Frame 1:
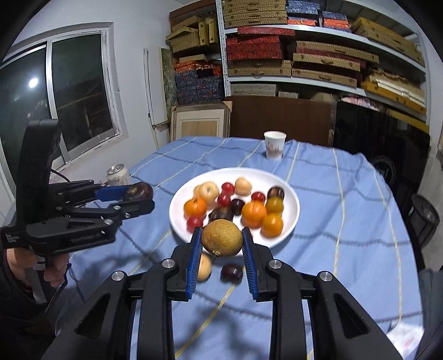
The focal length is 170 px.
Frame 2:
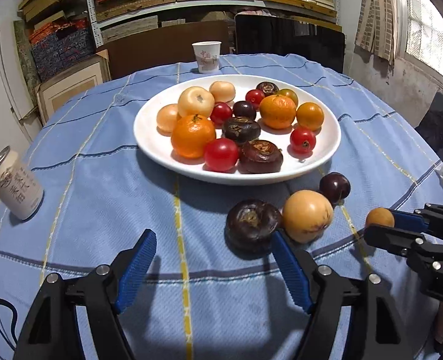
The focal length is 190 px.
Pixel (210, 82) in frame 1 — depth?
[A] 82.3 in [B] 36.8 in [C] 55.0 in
[C]
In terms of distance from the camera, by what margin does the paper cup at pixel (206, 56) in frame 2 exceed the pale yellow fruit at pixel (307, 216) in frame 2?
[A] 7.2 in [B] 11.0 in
[B]
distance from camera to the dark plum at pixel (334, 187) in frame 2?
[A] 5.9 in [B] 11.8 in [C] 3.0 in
[A]
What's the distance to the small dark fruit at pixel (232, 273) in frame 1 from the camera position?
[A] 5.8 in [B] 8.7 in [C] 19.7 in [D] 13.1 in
[B]
